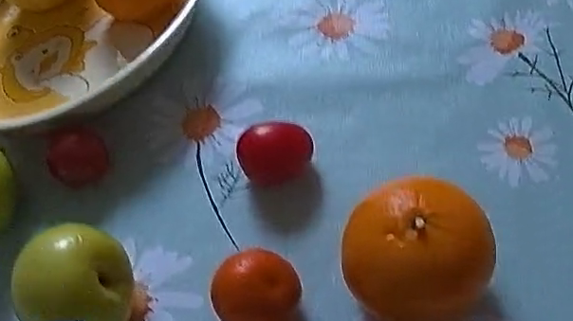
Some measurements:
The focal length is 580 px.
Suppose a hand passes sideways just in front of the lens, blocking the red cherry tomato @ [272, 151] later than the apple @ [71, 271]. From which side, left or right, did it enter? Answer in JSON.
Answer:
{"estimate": "left"}
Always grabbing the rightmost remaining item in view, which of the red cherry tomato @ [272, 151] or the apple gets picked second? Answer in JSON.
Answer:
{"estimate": "the apple"}
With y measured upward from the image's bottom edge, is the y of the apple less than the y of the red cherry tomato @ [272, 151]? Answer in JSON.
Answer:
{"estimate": "yes"}
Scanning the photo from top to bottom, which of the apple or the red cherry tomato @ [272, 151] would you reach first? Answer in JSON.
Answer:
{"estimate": "the red cherry tomato"}
